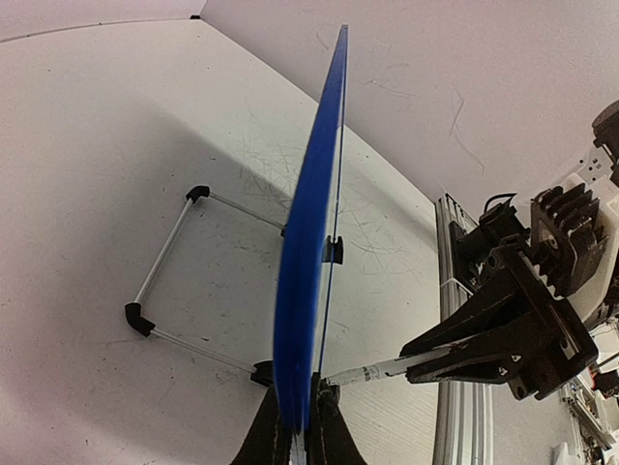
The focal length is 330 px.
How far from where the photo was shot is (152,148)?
31.4cm

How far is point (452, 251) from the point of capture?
555mm

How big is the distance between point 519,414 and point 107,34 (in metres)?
0.90

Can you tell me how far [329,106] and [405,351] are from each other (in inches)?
5.89

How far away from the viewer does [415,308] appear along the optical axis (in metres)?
0.41

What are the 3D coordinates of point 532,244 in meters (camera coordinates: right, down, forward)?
(0.118, 0.009, 0.140)

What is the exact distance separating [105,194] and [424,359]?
271mm

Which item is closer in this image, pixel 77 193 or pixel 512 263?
pixel 512 263

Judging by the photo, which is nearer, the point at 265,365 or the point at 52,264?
the point at 52,264

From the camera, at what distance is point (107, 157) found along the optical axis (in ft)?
0.89

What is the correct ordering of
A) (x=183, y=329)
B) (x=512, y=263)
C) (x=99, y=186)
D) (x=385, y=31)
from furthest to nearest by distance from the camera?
(x=385, y=31) > (x=99, y=186) > (x=183, y=329) > (x=512, y=263)

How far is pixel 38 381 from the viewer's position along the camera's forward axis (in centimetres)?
13.7

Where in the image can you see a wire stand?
(162,251)

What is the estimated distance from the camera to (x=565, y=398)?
0.53 metres

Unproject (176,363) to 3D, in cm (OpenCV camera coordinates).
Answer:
(-8.5, 9.4, 20.1)

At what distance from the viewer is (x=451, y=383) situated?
1.118 feet

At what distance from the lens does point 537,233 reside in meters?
0.13

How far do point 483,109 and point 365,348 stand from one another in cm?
57.2
